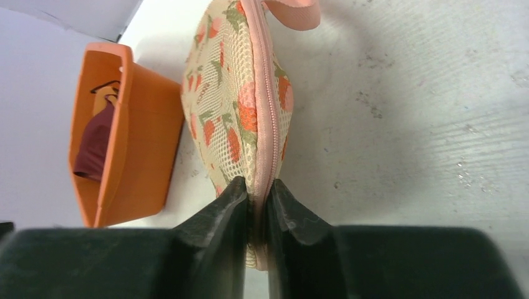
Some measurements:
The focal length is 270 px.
(1) How much distance separates the camera from the bag located at x=237, y=96?
A. 6 cm B. 12 cm
Solution: B. 12 cm
